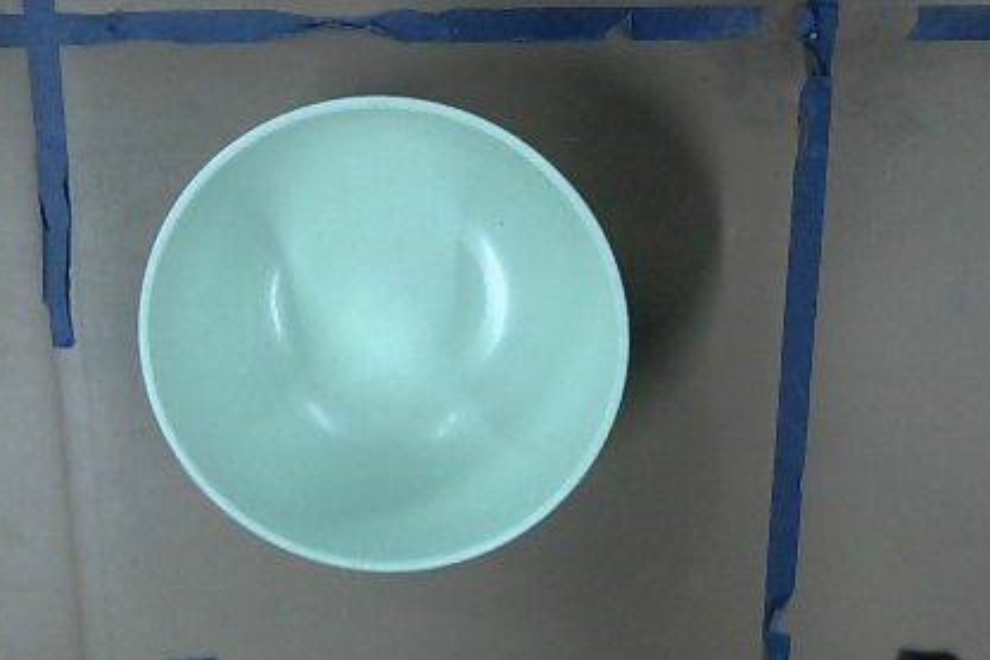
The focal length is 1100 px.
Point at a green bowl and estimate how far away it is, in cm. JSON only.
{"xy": [383, 314], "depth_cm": 35.3}
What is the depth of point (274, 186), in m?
0.33
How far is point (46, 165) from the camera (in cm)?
34.8
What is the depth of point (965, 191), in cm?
34.2
